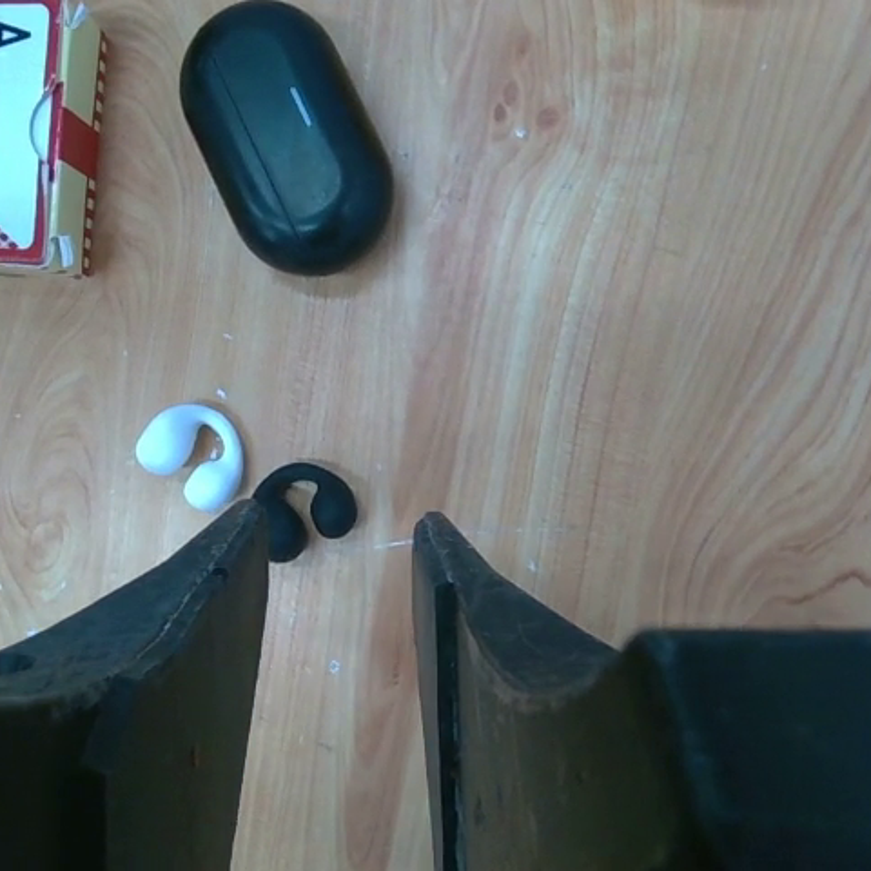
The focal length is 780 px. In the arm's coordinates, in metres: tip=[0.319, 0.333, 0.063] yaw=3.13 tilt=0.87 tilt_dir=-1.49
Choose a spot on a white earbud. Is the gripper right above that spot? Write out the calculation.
White earbud: pixel (164, 445)
Going straight down, the gripper lands at: (367, 501)
Gap right in the picture ≈ -0.049 m
Gap up in the picture ≈ 0.014 m
Picture right, in the arm's axes = (cos(yaw), sin(yaw)) = (cos(3.13), sin(3.13)) = (-1.000, 0.012)
Picture up, in the arm's axes = (-sin(yaw), cos(yaw)) = (-0.012, -1.000)
Move = gap right · picture right + gap up · picture up = -0.049 · (-1.000, 0.012) + 0.014 · (-0.012, -1.000) = (0.049, -0.015) m
Target = tip + move = (0.319, 0.333) + (0.049, -0.015) = (0.368, 0.318) m
Length of the move = √(0.049² + (-0.015)²) = 0.051 m
Lined up (within 0.02 m)? 0.051 ≥ 0.02, so no
